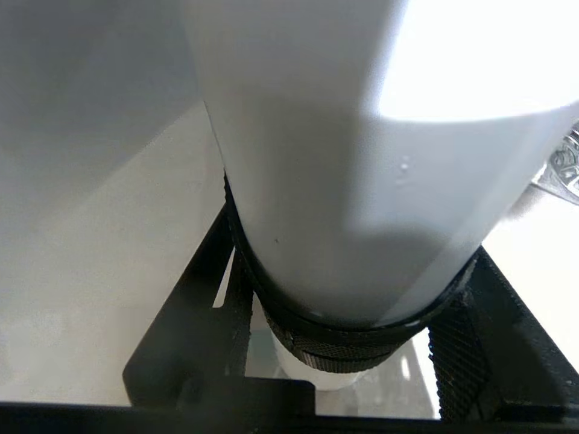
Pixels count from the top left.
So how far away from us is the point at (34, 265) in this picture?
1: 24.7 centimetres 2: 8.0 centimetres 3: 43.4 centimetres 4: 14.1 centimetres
1
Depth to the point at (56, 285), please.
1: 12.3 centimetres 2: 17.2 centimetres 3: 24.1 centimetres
3
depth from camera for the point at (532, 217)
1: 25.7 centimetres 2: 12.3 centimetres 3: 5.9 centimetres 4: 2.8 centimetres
1
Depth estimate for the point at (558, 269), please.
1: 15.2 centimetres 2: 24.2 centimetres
2
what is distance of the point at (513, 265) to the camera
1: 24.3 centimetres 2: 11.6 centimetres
1
